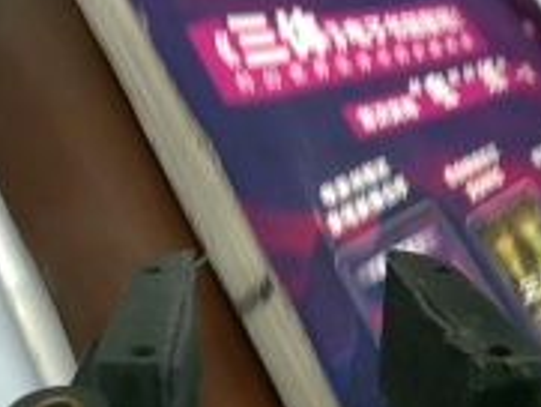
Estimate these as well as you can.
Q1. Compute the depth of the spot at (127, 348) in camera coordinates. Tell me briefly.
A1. 71 millimetres from the camera.

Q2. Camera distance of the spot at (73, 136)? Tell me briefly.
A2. It's 153 millimetres away.

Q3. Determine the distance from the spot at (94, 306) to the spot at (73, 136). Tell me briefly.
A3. About 47 millimetres apart.

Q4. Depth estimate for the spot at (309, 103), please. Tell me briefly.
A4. The camera is 175 millimetres from the spot at (309, 103).

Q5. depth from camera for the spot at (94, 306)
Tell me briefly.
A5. Estimated at 125 millimetres.

